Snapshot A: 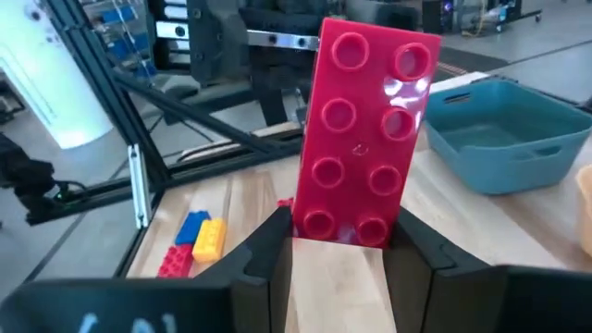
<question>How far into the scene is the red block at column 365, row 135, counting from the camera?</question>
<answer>roughly 9 centimetres</answer>
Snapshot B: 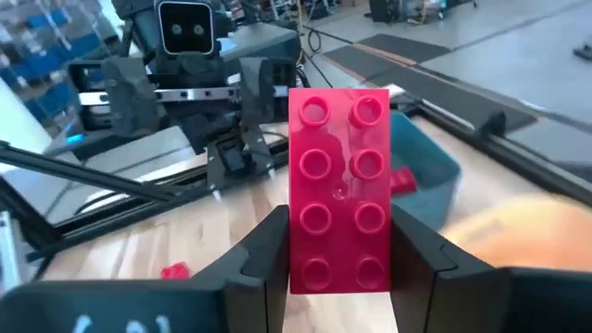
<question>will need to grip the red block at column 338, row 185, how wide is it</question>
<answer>roughly 3 centimetres</answer>
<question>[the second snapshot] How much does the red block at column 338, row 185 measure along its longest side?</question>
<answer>roughly 6 centimetres</answer>
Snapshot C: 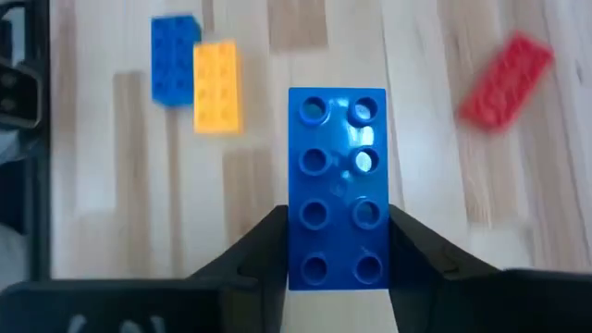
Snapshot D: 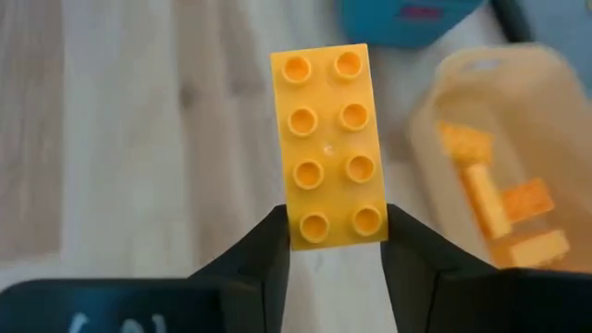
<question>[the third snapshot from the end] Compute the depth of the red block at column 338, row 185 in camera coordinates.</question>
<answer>roughly 9 centimetres</answer>
